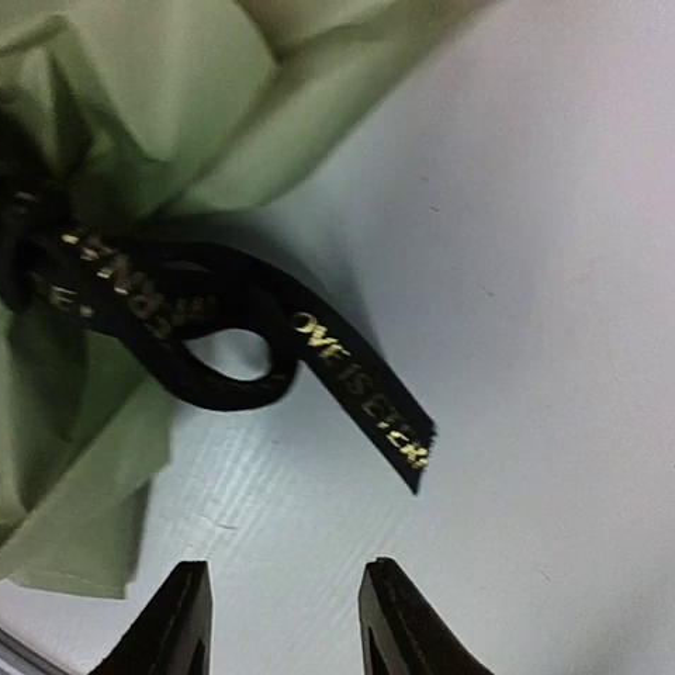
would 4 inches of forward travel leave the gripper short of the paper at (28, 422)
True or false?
false
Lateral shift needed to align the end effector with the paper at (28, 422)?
8.9 centimeters to the left
